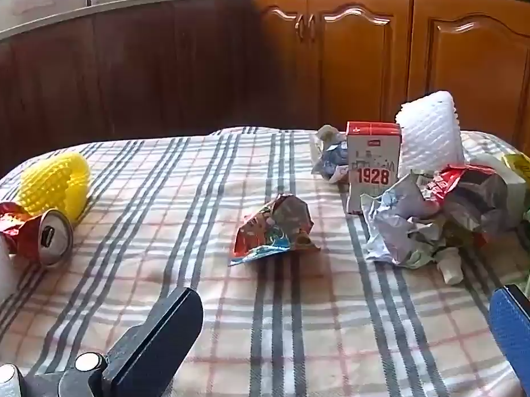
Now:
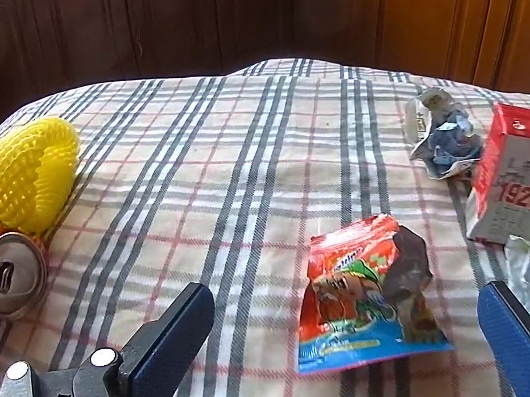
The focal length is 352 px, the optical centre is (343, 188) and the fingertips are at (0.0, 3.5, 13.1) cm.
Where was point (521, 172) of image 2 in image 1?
[366, 159]
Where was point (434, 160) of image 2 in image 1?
[325, 170]
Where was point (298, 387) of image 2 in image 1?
[232, 284]
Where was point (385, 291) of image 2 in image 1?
[276, 219]
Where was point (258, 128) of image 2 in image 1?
[213, 166]
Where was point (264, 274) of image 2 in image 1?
[215, 234]
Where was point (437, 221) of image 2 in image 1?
[326, 205]
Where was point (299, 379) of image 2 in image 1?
[232, 280]
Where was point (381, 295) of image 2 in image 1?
[274, 222]
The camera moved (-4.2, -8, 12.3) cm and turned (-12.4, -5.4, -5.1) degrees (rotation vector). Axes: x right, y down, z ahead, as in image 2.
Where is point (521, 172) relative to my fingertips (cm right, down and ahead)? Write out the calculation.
In image 1: (366, 159)
Lens distortion: too large to triangulate
Depth by eye ≈ 17.2 cm
Right of the camera ≈ 9.6 cm
Down from the camera ≈ -0.8 cm
From the fingertips = (right, down, depth) - fingertips = (9.6, -0.8, 17.2) - (0.0, 3.5, 13.1) = (9.6, -4.3, 4.1) cm
Would the fingertips close on that exact spot? no
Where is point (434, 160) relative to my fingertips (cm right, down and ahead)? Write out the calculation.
In image 1: (325, 170)
Lens distortion: small
With the camera's turn undone = (325, 170) rotated by (12.4, 5.4, 5.1) degrees = (363, 91)
Disparity in x = 363 - 434 = -71 px
Pixels from centre = 363 - 343 = 20 px
Depth = (focal length * move right - pixels from centre * move ahead) / disparity = (352 * (-4.2) - 20 * 12.3) / (-71) = (-1478.4 - 246) / (-71) = -1724.4 / (-71) = 24.3 cm
Right of the camera = (x - centre x) * depth / focal length = (434 - 343) * 24.3 / 352 = 6.3 cm
Down from the camera = (y - centre y) * depth / focal length = (160 - 188) * 24.3 / 352 = -1.9 cm
From the fingertips = (right, down, depth) - fingertips = (6.3, -1.9, 24.3) - (0.0, 3.5, 13.1) = (6.3, -5.4, 11.2) cm
Would the fingertips close on that exact spot? no
